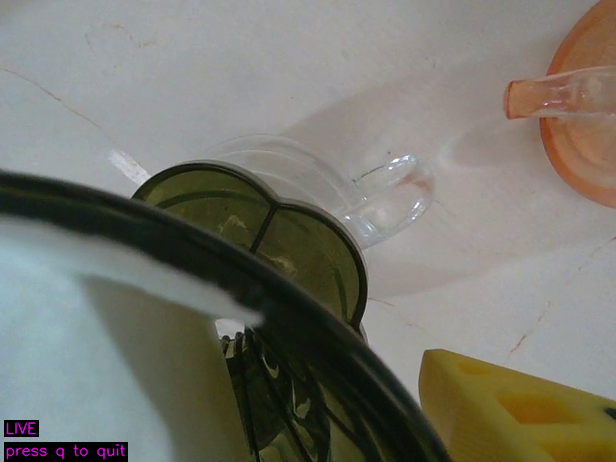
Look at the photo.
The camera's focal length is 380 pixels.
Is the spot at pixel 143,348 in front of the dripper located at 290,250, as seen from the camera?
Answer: Yes
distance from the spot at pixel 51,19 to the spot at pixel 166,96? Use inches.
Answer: 2.6
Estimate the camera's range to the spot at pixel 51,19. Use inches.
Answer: 7.4
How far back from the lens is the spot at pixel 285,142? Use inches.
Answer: 7.8
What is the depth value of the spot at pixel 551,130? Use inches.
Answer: 7.0
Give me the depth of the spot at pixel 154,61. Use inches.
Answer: 7.5
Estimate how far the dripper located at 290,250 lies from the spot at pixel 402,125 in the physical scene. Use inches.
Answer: 4.5
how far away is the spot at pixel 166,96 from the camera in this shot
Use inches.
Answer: 7.7
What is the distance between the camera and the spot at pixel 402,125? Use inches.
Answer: 7.5
